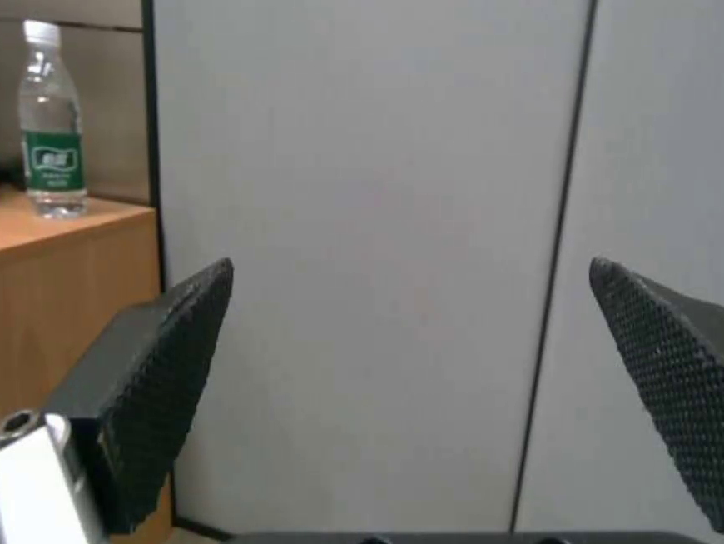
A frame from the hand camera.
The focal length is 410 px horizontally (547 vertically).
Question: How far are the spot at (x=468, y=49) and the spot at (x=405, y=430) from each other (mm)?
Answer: Approx. 360 mm.

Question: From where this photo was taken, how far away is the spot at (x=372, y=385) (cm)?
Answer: Approx. 54 cm.

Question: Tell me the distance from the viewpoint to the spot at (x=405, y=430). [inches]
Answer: Approx. 21 in.

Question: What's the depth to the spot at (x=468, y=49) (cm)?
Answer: Approx. 42 cm.

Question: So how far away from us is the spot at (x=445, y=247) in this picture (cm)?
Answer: Approx. 46 cm.

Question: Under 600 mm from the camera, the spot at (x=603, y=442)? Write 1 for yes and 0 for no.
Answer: 1

